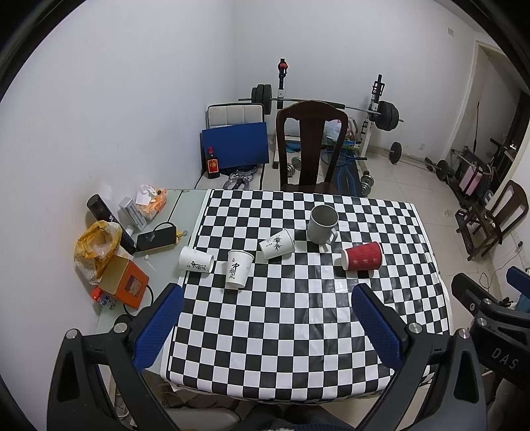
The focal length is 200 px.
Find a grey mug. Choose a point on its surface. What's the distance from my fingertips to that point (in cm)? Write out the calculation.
Where the fingertips would meet: pixel (266, 278), depth ~ 13.1 cm
Grey mug: pixel (323, 232), depth ~ 57.2 cm
Forward = object depth - fingertip depth = 57.2 - 13.1 = 44.1 cm
Right of the fingertips ~ 16.3 cm
Down from the fingertips ~ -1.3 cm
Distance = sqrt(forward**2 + right**2 + down**2) = sqrt(44.1**2 + 16.3**2 + (-1.3)**2) = 47.0 cm
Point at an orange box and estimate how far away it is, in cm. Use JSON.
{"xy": [124, 280], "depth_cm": 43.0}
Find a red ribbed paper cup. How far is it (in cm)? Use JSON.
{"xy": [367, 256], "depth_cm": 51.4}
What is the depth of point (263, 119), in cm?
123.4
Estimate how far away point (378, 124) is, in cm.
169.9
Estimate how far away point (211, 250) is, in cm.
61.5
